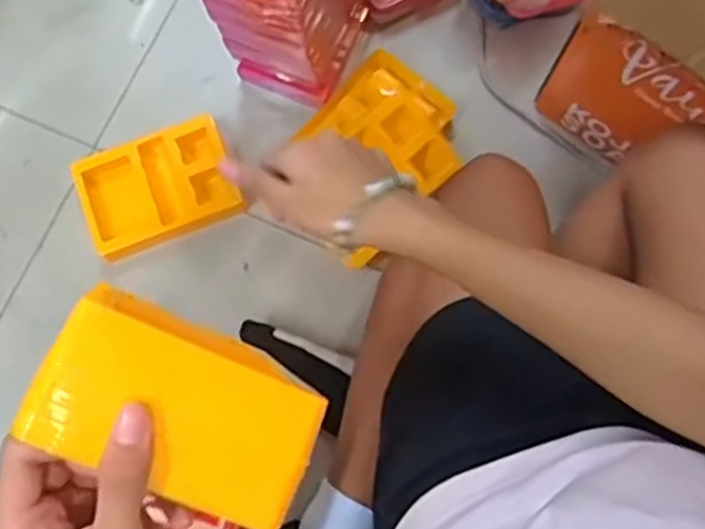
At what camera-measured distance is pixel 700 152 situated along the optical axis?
1.997ft

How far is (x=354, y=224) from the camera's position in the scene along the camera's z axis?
1.419ft

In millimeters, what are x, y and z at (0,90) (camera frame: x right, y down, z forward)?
(-429, -214, 879)

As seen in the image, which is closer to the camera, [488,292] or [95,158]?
[488,292]

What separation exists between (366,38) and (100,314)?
660 millimetres

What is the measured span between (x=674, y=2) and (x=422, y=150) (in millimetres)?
303

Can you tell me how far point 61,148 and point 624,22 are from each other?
63.2cm

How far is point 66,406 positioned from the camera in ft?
0.972

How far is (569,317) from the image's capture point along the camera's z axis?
1.359 ft

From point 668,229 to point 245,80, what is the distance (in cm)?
50.0

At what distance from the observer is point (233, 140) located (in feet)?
2.833

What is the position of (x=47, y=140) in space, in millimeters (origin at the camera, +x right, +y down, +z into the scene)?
(-364, -149, 866)

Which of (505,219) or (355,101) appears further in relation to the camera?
(355,101)

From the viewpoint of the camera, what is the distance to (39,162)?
0.858 metres

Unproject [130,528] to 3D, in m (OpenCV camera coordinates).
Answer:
(-0.087, 0.102, 0.296)

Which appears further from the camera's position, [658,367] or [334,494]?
[334,494]

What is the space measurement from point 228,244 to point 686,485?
0.570m

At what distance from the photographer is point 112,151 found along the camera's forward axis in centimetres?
84.4

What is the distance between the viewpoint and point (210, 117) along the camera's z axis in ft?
2.794

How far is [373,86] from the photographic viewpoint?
86.5 centimetres

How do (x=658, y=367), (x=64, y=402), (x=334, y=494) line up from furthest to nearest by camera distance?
(x=334, y=494), (x=658, y=367), (x=64, y=402)

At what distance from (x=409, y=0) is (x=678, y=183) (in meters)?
0.450

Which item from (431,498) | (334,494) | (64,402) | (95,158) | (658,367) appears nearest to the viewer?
(64,402)
